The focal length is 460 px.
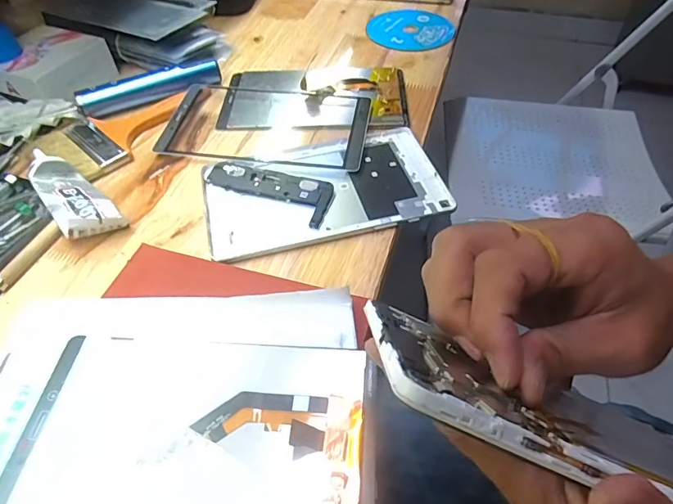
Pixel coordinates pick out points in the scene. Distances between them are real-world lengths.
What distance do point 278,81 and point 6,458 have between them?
16.67 inches

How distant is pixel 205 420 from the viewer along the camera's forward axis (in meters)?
0.259

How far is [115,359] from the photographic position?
0.291 metres

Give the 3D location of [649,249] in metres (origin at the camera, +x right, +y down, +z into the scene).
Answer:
(0.514, -0.003, 0.747)

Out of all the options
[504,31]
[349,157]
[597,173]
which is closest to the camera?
[349,157]

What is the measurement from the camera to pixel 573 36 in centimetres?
176.7

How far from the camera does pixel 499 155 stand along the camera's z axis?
2.804ft

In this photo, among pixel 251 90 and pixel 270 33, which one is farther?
pixel 270 33

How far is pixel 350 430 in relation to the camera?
0.256 m

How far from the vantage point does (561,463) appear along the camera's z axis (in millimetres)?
127

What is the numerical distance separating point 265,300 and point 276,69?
34.4 centimetres

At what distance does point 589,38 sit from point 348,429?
6.640ft

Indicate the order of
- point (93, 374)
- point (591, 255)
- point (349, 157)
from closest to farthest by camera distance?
point (591, 255), point (93, 374), point (349, 157)

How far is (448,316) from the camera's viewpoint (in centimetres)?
18.0

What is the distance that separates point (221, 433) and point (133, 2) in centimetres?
51.5

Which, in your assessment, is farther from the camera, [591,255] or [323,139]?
[323,139]

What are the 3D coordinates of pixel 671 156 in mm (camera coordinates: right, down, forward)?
(1242, -353, 1689)

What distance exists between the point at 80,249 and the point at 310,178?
0.202 m

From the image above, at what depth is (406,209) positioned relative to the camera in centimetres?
39.2

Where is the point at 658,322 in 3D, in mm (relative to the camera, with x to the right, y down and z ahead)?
(131, 29, 185)

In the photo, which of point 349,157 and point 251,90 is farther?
point 251,90

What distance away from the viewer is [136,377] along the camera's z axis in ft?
0.926

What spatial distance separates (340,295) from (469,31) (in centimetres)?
166.8
